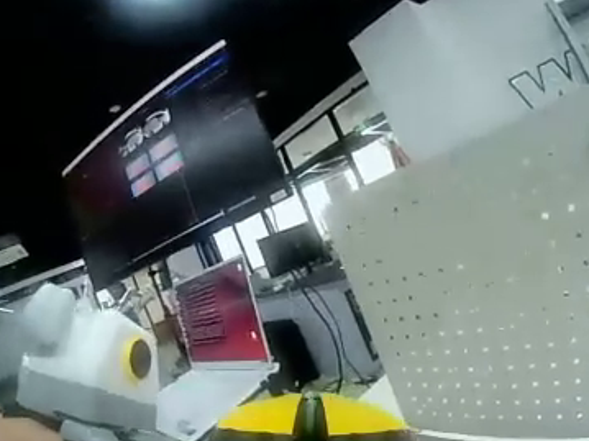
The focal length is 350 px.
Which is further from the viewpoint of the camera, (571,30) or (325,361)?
(325,361)

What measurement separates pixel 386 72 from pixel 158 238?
2.658m

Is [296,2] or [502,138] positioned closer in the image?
[502,138]

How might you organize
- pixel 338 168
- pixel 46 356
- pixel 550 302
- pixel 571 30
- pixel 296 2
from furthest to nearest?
pixel 338 168, pixel 296 2, pixel 571 30, pixel 550 302, pixel 46 356

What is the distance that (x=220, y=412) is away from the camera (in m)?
0.563

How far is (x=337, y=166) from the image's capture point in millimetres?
4405

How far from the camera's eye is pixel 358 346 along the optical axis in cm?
245.8

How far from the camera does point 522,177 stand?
0.255m

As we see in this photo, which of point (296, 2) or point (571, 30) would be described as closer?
point (571, 30)

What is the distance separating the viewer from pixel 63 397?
0.387ft

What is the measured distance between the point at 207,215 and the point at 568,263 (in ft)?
1.960

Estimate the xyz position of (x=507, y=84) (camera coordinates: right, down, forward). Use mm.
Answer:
(1617, -1062, 2146)

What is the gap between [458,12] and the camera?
222.4 centimetres

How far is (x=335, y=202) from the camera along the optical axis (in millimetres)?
436

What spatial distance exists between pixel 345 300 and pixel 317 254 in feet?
1.861

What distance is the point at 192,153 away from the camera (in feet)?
2.179

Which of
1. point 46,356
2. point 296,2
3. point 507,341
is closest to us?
point 46,356

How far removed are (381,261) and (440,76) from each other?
8.561 ft

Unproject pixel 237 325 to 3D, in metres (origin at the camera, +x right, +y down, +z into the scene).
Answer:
(-0.127, 0.230, 0.731)

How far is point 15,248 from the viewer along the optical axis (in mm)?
4102

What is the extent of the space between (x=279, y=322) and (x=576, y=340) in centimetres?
253.8

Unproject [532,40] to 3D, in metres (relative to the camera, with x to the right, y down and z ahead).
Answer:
(1.768, -1.386, 1.894)

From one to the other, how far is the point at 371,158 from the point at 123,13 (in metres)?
3.082
